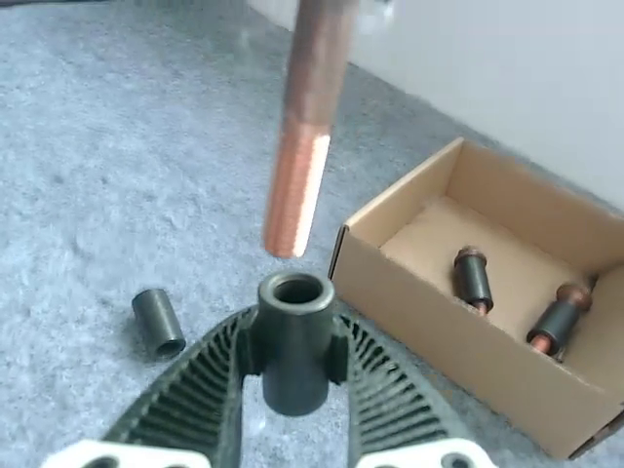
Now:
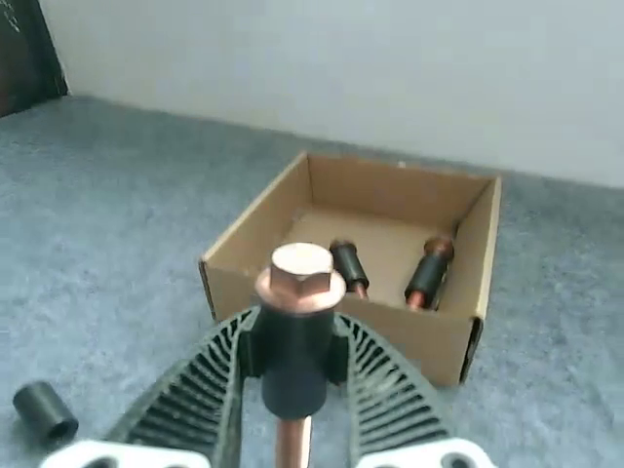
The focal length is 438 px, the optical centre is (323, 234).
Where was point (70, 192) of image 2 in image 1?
[210, 98]
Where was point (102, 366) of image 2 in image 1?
[213, 292]
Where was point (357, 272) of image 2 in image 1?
[483, 290]
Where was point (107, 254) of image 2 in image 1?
[235, 177]
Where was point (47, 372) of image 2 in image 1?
[162, 280]
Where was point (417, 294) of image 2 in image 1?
[544, 340]
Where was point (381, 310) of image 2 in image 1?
[520, 356]
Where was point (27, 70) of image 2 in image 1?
out of view
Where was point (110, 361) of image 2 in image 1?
[222, 289]
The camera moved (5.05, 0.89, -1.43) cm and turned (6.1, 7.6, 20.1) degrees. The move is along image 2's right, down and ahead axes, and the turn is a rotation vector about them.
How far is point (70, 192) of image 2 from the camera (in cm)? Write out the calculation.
Match in image 1: (210, 98)
Lens distortion: small
With the camera's turn undone = (210, 98) rotated by (-6.1, -7.6, -20.1) degrees = (116, 199)
Shift in x = 116 - 70 = 46 px
Pixels from centre = 116 - 323 = -207 px
Depth = (focal length * move right - pixels from centre * move ahead) / shift = (438 * 5.05 - (-207) * (-1.43)) / 46 = (2211.9 - 296.01) / 46 = 1915.89 / 46 = 41.6 cm
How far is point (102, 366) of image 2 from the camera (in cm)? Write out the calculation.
Match in image 1: (213, 292)
Lens distortion: small
With the camera's turn undone = (213, 292) rotated by (-6.1, -7.6, -20.1) degrees = (184, 390)
Shift in x = 184 - 102 = 82 px
Pixels from centre = 184 - 323 = -139 px
Depth = (focal length * move right - pixels from centre * move ahead) / shift = (438 * 5.05 - (-139) * (-1.43)) / 82 = (2211.9 - 198.77) / 82 = 2013.13 / 82 = 24.6 cm
